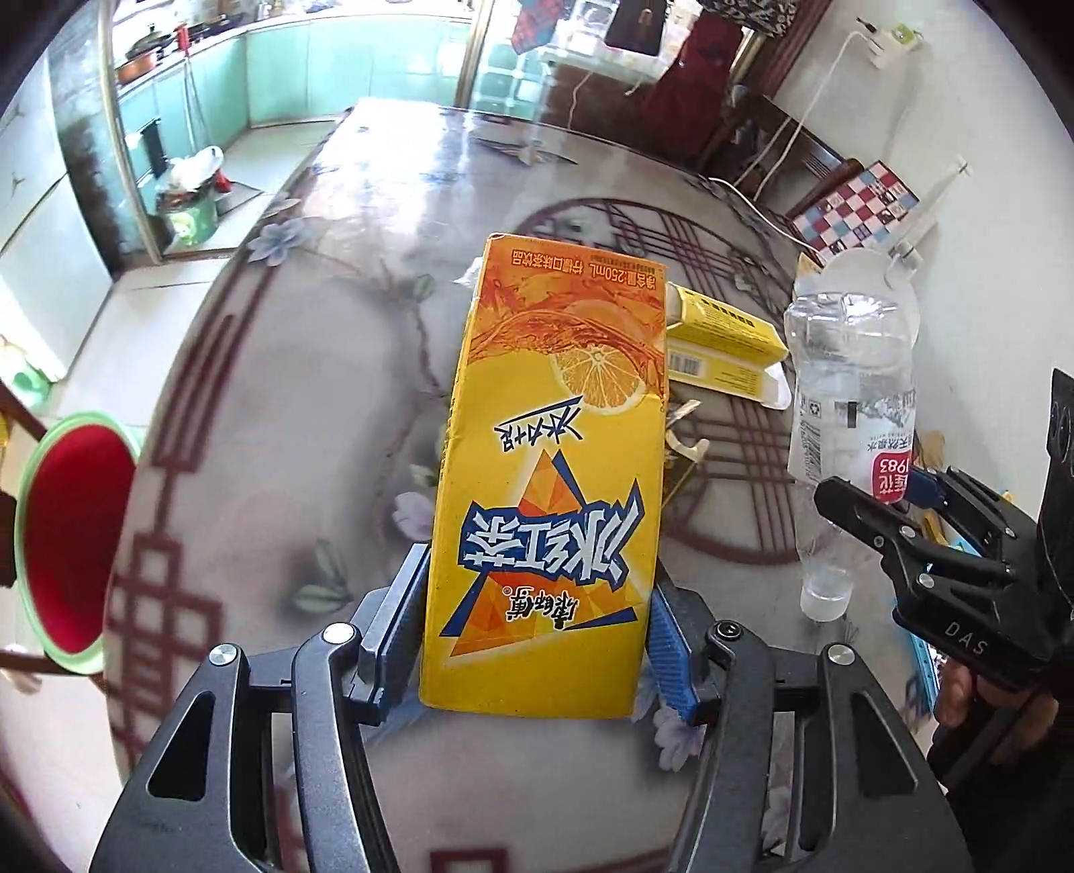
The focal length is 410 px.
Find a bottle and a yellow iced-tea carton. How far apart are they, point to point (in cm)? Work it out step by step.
Bottle: pixel (852, 344), depth ≈ 11.7 cm
Yellow iced-tea carton: pixel (546, 526), depth ≈ 9.3 cm
Offset across the image ≈ 13.0 cm
Depth offset = 11.7 - 9.3 = 2.4 cm
Distance = sqrt(offset across the image^2 + depth offset^2) = sqrt(13.0^2 + 2.4^2) = 13.2 cm
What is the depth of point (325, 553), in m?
0.193
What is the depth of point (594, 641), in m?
0.089
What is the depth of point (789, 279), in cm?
47.8
